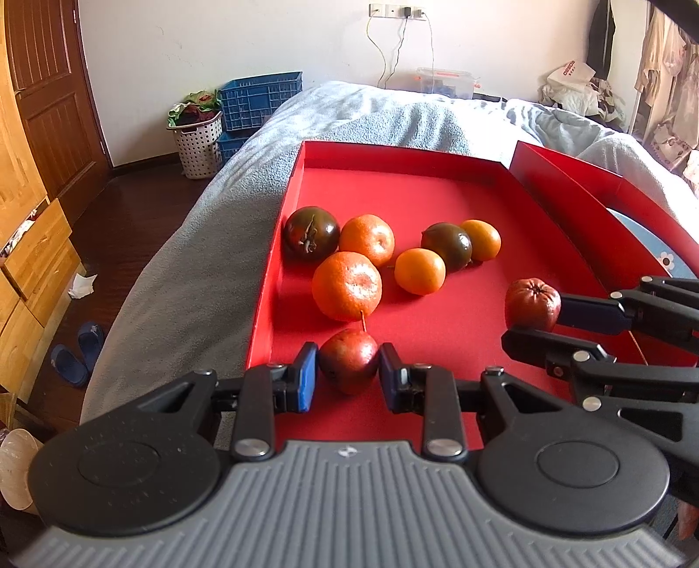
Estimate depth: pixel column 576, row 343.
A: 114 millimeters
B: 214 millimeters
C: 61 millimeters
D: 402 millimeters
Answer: A
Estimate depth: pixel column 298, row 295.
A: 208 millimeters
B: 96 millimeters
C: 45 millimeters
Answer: A
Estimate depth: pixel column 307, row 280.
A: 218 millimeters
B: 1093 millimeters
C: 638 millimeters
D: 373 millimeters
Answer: A
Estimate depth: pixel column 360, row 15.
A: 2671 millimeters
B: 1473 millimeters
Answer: B
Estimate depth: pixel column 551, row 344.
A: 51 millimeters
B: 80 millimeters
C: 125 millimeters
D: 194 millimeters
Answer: C
